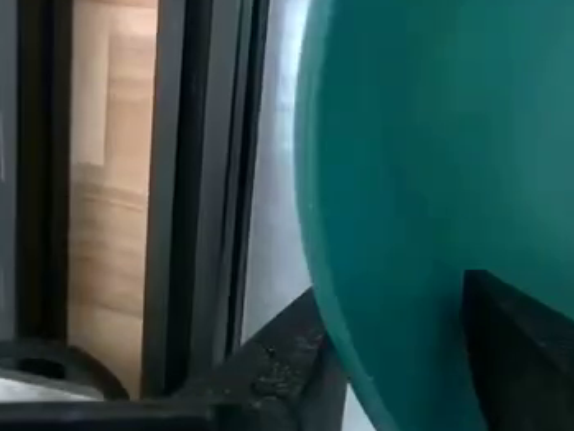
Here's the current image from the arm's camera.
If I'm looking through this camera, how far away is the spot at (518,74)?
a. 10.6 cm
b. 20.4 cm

a.

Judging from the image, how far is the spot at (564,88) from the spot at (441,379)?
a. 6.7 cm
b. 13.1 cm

a.

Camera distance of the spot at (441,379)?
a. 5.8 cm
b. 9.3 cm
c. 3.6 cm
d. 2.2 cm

b.

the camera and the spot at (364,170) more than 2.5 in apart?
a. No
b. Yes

b.

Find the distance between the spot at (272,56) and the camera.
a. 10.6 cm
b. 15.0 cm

b.

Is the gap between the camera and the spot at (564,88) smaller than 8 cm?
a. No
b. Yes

a.

